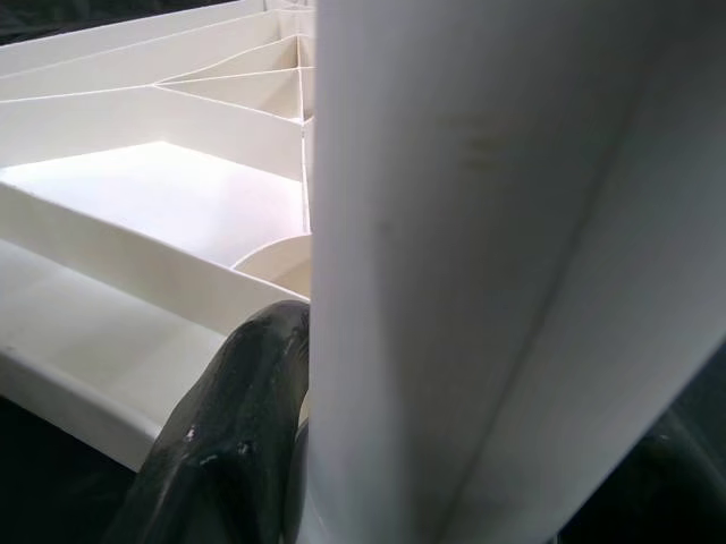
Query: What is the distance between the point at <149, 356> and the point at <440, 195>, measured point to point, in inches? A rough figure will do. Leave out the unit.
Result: 5
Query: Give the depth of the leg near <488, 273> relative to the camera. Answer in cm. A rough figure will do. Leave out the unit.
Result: 5
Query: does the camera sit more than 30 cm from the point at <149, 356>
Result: No.
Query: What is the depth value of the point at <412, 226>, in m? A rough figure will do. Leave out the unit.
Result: 0.05
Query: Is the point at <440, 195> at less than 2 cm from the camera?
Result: No.
